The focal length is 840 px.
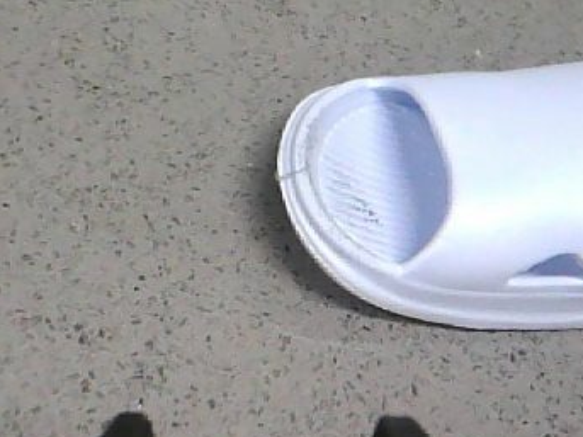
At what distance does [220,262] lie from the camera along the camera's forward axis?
269 mm

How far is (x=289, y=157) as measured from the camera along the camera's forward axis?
26.7 centimetres

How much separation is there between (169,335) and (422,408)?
3.33 inches

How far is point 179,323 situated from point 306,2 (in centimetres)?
16.3

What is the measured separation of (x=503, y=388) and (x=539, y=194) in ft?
0.226

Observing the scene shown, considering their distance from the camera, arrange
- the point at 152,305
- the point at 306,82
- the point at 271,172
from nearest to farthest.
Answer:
the point at 152,305 → the point at 271,172 → the point at 306,82

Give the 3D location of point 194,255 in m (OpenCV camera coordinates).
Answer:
(-0.031, 0.012, 0.267)

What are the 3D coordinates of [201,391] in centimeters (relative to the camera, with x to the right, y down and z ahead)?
(-2.6, 5.1, 24.4)

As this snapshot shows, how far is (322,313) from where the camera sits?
27.3 centimetres

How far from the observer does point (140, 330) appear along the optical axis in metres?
0.247

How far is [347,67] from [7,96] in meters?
0.135

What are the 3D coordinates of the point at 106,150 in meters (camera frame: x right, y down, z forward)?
(-0.061, -0.022, 0.276)

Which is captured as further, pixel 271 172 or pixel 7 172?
pixel 271 172

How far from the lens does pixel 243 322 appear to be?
26.1 cm

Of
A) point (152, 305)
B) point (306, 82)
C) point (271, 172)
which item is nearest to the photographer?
point (152, 305)

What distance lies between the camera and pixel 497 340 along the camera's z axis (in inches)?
11.50

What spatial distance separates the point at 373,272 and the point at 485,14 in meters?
0.188

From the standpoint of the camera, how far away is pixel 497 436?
0.272 metres

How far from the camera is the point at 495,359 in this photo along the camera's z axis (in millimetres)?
288

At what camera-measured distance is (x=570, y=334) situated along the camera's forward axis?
0.306 metres

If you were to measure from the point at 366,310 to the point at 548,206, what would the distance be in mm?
67

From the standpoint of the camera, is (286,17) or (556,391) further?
(286,17)

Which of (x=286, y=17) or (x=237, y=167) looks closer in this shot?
(x=237, y=167)
